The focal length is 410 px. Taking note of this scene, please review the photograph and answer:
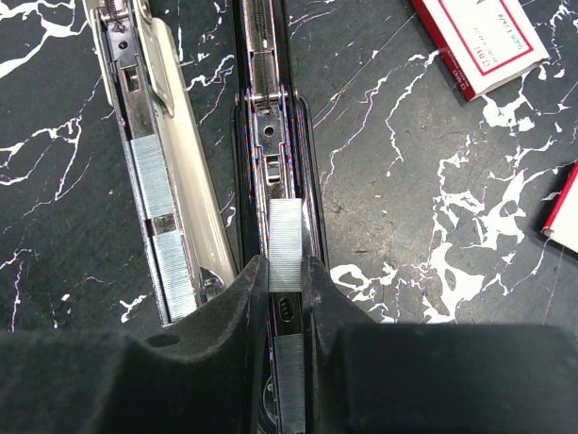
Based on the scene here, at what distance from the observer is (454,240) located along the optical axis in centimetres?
18.5

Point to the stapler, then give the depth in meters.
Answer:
(270, 138), 0.166 meters

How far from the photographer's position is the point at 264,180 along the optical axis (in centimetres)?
16.5

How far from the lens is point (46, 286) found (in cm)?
19.4

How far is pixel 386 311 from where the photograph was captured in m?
0.184

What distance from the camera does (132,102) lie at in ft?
0.565

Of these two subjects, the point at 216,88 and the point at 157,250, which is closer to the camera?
the point at 157,250

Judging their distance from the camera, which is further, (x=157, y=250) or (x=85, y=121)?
(x=85, y=121)

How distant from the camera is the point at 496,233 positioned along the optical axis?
7.26 inches

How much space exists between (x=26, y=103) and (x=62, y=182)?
44mm

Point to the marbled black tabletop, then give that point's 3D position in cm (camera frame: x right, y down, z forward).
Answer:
(19, 175), at (-12.9, -2.0, 20.0)

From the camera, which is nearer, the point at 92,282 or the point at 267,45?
the point at 267,45

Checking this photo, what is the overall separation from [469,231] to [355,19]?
0.116 metres

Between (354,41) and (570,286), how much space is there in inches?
6.02

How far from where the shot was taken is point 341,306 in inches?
3.73

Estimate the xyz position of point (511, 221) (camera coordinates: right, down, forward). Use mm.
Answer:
(103, 2, 185)

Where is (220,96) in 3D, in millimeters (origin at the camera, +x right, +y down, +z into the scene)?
(-33, -58, 198)

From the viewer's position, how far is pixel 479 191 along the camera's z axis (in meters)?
0.187

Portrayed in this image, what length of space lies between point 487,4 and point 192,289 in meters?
0.182
